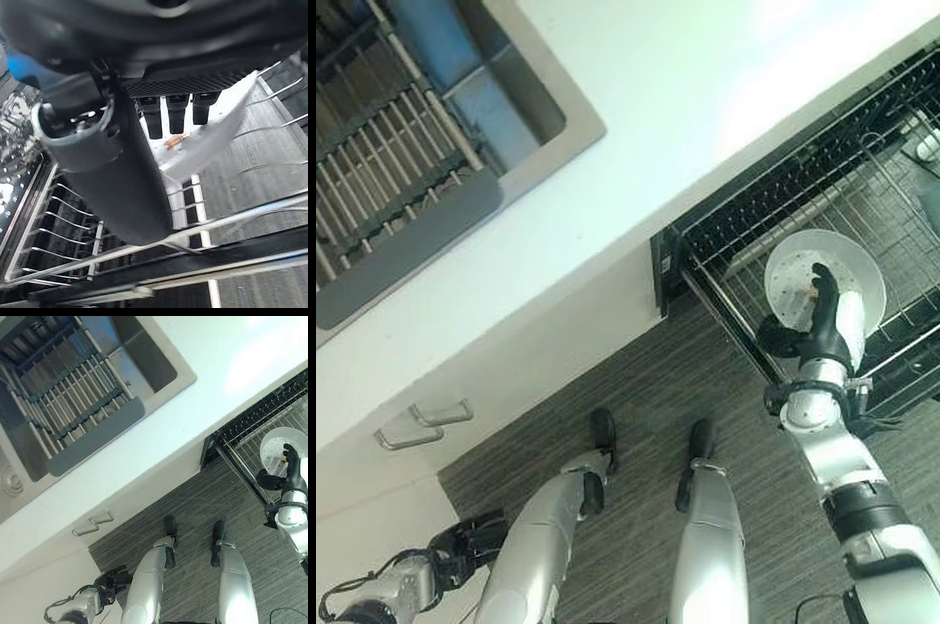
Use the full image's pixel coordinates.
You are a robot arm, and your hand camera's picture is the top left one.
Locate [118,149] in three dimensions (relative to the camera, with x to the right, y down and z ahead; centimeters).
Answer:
(-0.9, -0.1, 5.1)

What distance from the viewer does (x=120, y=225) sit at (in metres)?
0.071

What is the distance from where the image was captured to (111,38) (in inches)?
1.64

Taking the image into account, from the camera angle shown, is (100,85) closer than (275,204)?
Yes

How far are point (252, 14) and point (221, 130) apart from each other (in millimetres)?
105

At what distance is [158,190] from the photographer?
0.067m

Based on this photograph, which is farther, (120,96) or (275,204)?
(275,204)

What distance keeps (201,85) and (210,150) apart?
0.294 ft

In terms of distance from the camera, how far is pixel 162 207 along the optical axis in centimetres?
7.2

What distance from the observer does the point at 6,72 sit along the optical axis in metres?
0.246

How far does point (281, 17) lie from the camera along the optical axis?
4.0 cm

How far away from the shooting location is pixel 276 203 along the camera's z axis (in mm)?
99

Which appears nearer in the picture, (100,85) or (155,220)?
(100,85)

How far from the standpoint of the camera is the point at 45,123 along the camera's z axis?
0.054 m

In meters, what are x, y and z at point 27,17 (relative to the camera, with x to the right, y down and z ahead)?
(-0.025, -0.027, 0.038)

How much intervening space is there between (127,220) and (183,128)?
0.329 feet
